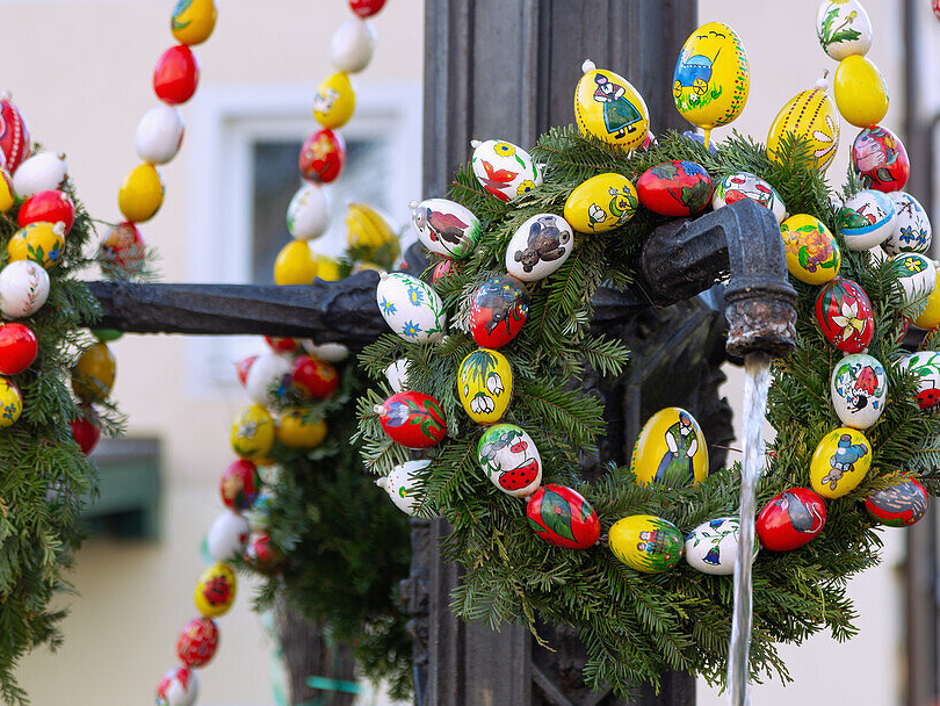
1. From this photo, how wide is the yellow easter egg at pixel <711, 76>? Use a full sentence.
The span of the yellow easter egg at pixel <711, 76> from edge to edge is 6 centimetres.
